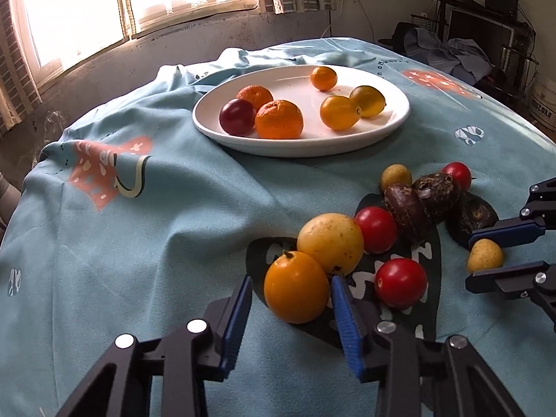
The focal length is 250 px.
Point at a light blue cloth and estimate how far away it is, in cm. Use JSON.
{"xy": [85, 273], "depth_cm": 14.4}
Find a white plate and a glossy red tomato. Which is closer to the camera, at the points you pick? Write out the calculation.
White plate: pixel (289, 83), depth ≈ 34.0 cm
Glossy red tomato: pixel (378, 227), depth ≈ 14.5 cm
Compare the depths: 14.5 < 34.0
Answer: glossy red tomato
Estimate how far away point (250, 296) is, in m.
0.109
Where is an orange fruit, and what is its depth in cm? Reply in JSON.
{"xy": [280, 119], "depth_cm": 20.9}
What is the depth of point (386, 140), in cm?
22.1
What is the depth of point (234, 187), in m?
0.165
